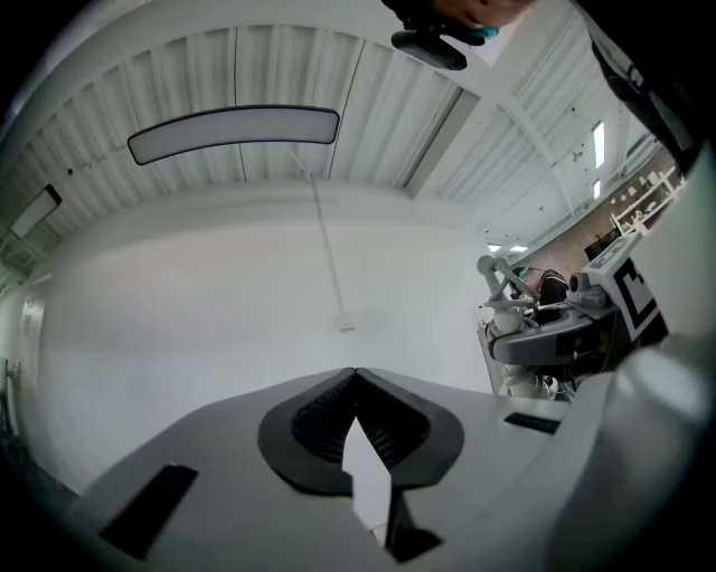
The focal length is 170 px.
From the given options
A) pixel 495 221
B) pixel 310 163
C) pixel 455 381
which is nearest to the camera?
pixel 455 381

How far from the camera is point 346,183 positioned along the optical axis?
3.883 ft

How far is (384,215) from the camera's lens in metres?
1.134

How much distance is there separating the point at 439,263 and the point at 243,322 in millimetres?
1193

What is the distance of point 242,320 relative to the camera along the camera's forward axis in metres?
0.669

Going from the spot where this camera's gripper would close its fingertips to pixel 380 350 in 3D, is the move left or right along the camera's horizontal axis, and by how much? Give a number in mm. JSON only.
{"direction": "right", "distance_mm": 119}

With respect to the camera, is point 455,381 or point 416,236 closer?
point 455,381

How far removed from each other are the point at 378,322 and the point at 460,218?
53.90 inches

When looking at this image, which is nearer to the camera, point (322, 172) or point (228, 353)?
point (228, 353)

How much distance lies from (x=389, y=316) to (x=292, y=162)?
118.7 cm

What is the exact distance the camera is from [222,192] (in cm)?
90.1

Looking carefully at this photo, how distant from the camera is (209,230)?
0.784 m

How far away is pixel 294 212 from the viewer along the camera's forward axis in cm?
96.6

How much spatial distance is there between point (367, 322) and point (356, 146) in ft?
3.651

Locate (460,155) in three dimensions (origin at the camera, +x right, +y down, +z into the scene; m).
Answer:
(0.762, -0.940, 0.912)

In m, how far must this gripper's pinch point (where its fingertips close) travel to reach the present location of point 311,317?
0.677

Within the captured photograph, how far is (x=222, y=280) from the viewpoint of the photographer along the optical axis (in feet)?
2.320

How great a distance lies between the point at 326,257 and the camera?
0.893m

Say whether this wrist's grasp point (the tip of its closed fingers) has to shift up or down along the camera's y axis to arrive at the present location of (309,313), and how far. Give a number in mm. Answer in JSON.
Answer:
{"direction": "down", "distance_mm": 70}

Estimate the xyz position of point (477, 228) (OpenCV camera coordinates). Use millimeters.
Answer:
(1254, -594, 1450)

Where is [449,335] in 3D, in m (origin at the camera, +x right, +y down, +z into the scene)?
(0.546, 0.283, 0.875)

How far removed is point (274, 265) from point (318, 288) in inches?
10.10

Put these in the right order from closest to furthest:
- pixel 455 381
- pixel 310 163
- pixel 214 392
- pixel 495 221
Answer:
pixel 214 392, pixel 455 381, pixel 310 163, pixel 495 221

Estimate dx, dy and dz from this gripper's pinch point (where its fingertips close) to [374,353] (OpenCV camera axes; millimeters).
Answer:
(86, 259, 642)

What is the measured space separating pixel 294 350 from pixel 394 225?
0.985m

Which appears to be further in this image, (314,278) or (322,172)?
(322,172)

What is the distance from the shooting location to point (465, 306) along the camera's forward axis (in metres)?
0.990
